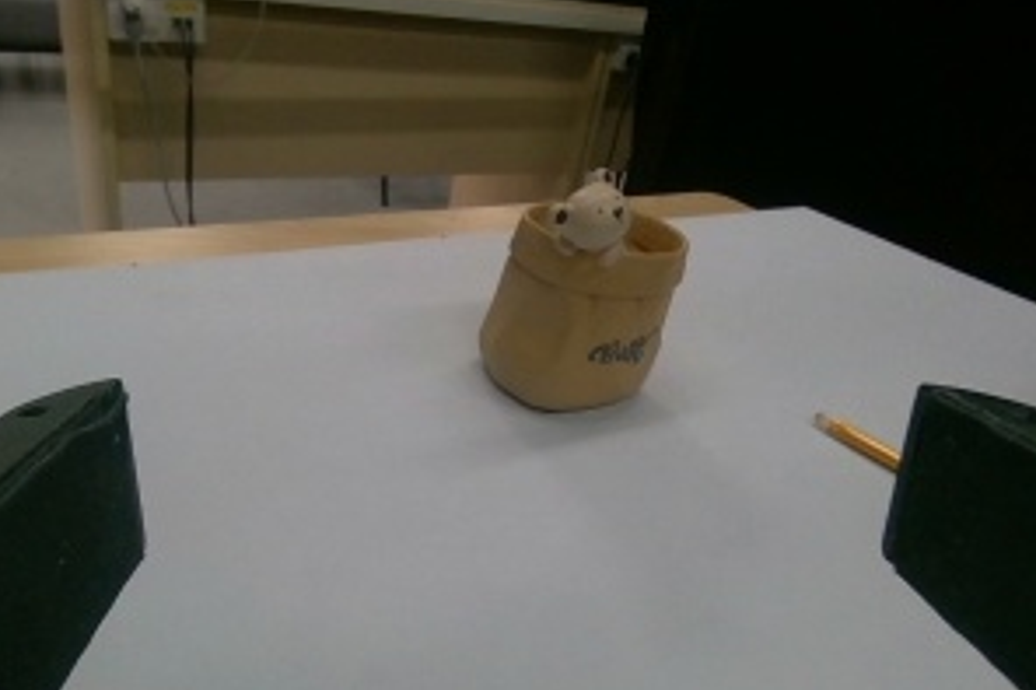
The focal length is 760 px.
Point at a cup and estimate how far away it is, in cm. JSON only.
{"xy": [586, 313], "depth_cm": 31.8}
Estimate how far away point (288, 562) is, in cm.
24.7
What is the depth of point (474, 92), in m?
1.785
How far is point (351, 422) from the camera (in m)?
0.318
